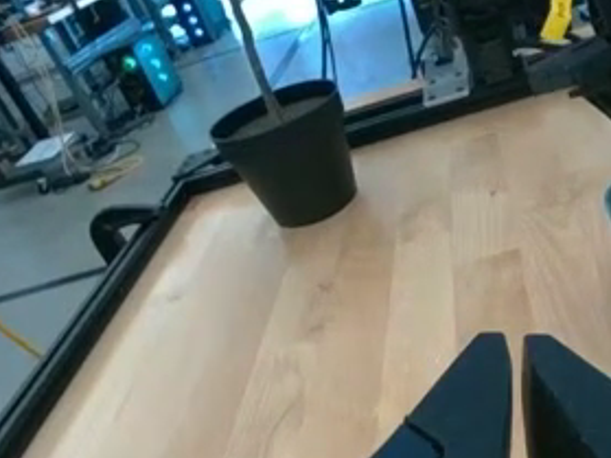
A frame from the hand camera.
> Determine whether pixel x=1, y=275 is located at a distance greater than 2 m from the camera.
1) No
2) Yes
2)
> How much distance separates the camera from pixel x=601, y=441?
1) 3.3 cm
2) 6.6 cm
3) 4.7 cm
2)
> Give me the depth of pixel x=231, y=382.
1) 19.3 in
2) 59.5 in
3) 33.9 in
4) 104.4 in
1)
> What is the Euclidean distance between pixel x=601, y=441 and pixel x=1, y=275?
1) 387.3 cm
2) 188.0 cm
1)
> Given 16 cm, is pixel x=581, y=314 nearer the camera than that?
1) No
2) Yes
1)
